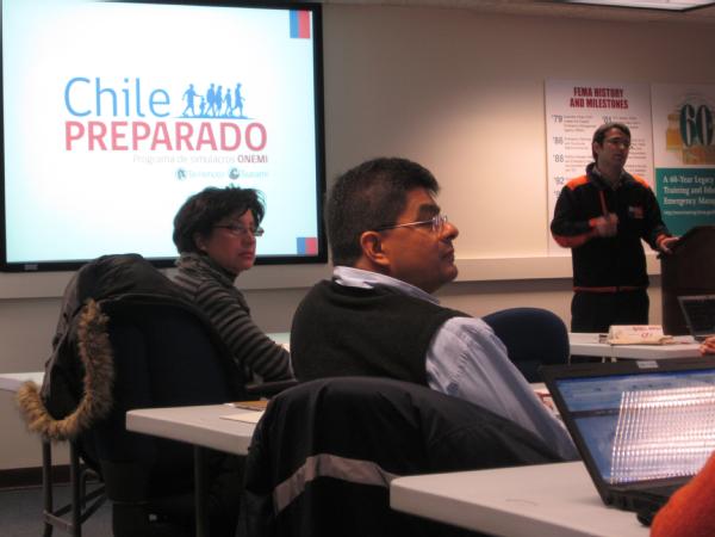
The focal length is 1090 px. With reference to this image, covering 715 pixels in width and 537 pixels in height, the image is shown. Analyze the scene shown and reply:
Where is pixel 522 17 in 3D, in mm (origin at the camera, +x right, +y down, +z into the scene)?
(987, -1500, 6496)

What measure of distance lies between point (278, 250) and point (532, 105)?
1.83 meters

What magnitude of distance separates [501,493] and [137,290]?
1581 millimetres

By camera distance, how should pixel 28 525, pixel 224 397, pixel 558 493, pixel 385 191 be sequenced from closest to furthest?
pixel 558 493 < pixel 385 191 < pixel 224 397 < pixel 28 525

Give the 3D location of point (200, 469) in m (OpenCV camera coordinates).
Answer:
(-0.32, 0.41, 2.22)

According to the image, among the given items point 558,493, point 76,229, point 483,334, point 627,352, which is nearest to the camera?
point 558,493

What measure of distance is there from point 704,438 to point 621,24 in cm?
582

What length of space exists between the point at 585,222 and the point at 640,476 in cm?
404

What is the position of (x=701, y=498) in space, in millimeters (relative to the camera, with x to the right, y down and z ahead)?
(254, 169, 802)

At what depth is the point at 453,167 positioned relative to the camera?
6.37 meters

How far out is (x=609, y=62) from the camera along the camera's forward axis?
6711 mm

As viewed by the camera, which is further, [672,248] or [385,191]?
[672,248]

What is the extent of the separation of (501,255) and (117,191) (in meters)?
2.27

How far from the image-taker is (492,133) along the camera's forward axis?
6449 mm

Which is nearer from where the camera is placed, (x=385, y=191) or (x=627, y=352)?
(x=385, y=191)

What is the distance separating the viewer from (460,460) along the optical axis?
53.8 inches

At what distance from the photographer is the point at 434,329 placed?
5.27 ft

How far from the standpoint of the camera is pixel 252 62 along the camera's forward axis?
590cm

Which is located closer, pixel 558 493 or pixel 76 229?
pixel 558 493

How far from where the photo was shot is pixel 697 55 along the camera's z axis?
695 cm

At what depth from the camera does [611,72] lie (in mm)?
6719

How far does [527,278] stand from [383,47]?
62.9 inches

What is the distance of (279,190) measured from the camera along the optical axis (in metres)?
5.92
